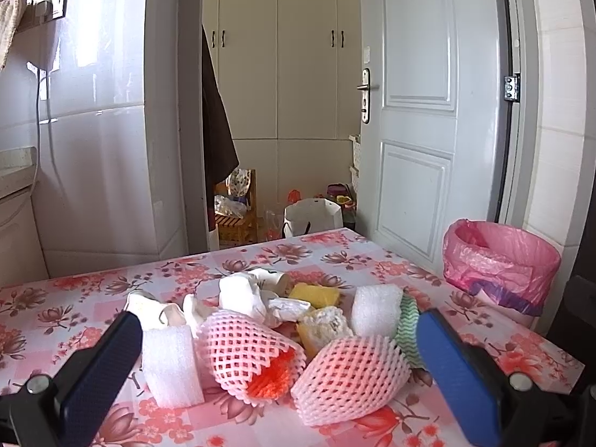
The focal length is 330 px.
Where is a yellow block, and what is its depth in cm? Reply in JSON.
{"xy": [321, 297], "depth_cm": 45.2}
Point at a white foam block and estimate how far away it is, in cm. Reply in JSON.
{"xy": [375, 314], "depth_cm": 36.2}
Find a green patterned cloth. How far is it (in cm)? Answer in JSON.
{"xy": [404, 336], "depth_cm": 35.7}
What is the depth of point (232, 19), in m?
2.029
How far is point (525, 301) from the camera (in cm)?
43.6
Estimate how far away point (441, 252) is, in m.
1.212
